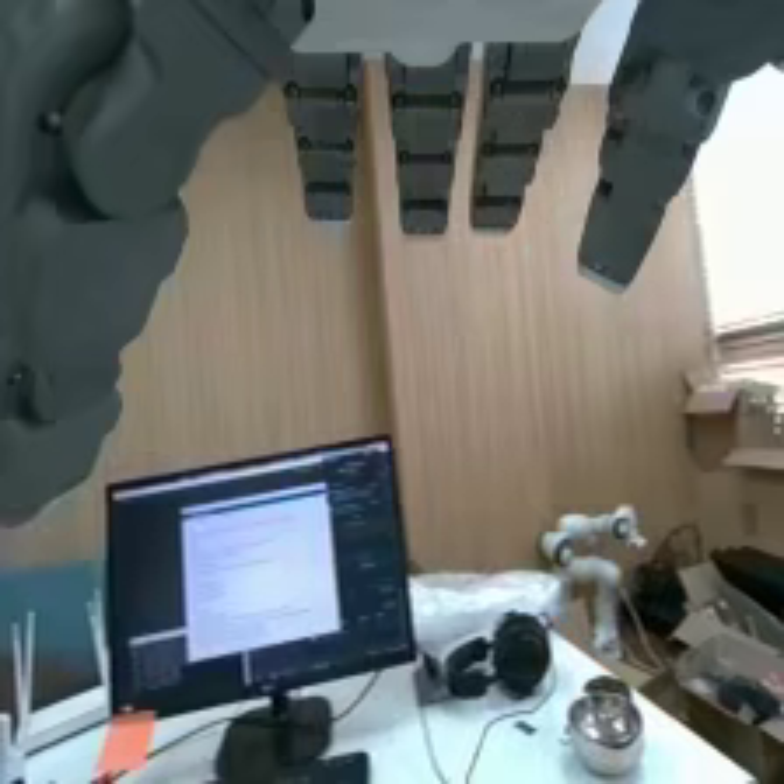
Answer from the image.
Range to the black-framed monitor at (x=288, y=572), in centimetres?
89.4 centimetres
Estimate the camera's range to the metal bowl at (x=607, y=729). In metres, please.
0.723 metres
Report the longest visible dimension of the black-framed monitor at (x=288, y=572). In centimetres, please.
53.2 centimetres
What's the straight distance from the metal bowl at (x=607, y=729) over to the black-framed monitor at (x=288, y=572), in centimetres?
56.5 centimetres
